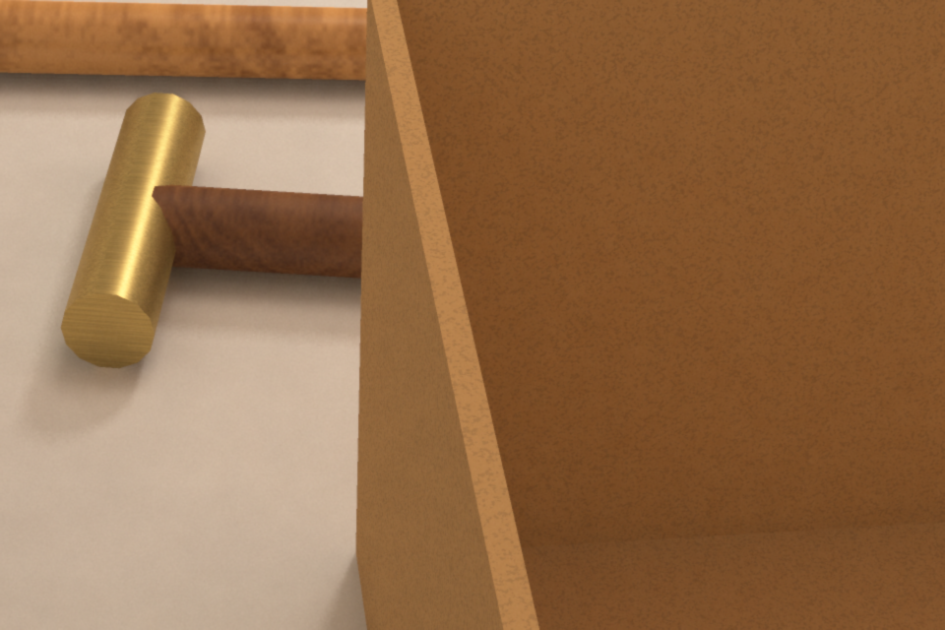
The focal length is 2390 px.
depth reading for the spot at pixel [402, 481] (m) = 0.508
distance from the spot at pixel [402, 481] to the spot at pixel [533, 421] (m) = 0.105
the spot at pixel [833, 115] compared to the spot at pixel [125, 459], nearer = spot at pixel [833, 115]
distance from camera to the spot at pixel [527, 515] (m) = 0.627
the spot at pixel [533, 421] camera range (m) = 0.608
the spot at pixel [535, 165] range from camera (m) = 0.561
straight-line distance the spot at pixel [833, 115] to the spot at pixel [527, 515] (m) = 0.137
